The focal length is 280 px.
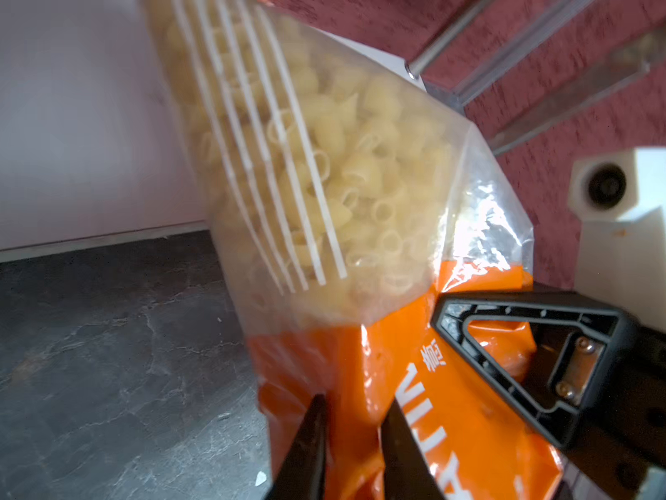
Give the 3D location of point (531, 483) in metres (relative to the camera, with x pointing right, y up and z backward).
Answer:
(0.105, -0.114, -0.140)

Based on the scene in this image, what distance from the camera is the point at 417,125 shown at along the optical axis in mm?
91

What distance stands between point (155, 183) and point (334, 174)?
16.2 cm

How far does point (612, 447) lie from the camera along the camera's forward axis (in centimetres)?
10.8

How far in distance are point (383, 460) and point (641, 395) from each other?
0.125 meters

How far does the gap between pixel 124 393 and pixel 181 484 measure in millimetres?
71

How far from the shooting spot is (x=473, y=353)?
13.1 cm

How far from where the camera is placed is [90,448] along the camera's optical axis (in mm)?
189

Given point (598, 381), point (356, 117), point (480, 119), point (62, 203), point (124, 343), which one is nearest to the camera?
point (356, 117)

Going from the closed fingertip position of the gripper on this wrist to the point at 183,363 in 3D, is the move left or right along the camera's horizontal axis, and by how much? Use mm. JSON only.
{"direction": "left", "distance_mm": 120}

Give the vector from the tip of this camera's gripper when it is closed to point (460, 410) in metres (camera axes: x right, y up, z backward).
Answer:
(0.056, -0.023, -0.039)

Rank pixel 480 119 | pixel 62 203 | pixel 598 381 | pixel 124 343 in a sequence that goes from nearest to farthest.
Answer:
pixel 598 381 < pixel 62 203 < pixel 124 343 < pixel 480 119

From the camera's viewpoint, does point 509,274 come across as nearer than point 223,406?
Yes

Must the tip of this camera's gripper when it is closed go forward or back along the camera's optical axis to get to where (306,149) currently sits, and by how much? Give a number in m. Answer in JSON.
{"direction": "back", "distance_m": 0.017}

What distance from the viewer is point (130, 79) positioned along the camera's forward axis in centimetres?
20.2

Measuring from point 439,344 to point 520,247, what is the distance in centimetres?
7.0

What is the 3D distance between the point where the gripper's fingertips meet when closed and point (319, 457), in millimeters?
24

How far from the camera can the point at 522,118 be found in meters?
0.321

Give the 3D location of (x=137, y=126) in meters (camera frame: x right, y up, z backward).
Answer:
(-0.127, 0.076, -0.195)

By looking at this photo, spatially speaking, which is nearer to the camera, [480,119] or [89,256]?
[89,256]

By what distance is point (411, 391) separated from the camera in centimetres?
12.0

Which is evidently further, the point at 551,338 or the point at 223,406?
the point at 223,406

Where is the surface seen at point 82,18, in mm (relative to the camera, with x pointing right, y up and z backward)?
(-164, 142, -197)

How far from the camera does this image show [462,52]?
0.579 metres

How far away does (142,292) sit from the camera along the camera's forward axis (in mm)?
226

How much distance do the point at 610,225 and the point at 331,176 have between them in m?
0.159

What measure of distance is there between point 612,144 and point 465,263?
62.3 centimetres
